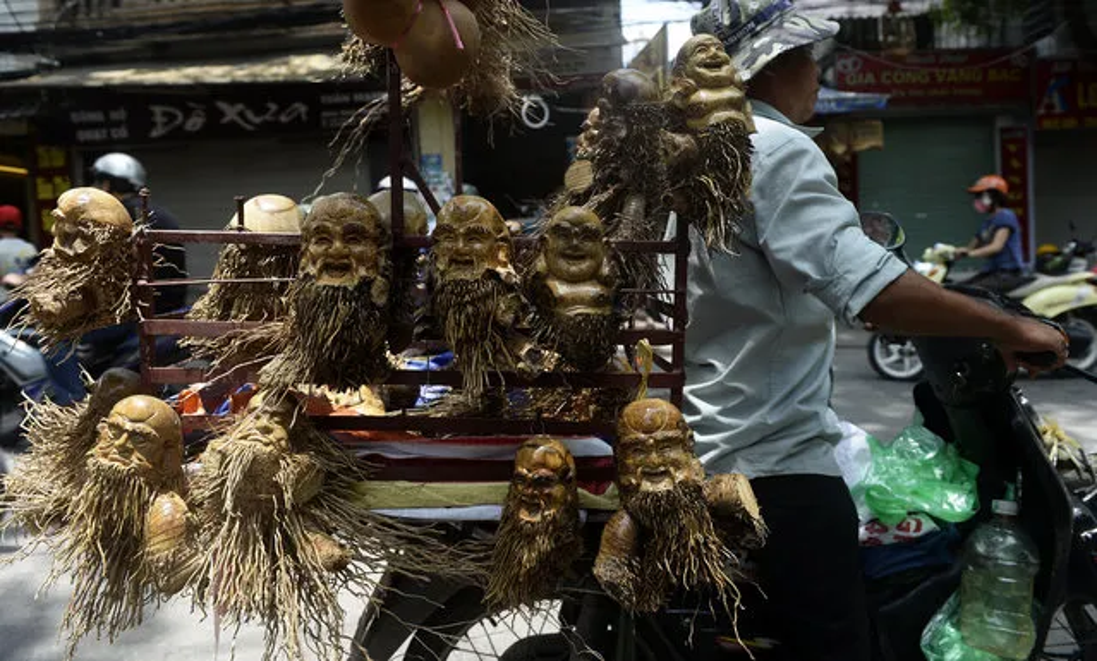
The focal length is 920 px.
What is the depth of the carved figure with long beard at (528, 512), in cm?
151.2
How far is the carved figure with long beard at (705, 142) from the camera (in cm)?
159.6
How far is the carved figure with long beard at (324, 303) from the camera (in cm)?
149.3
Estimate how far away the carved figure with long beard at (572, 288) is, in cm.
150.1
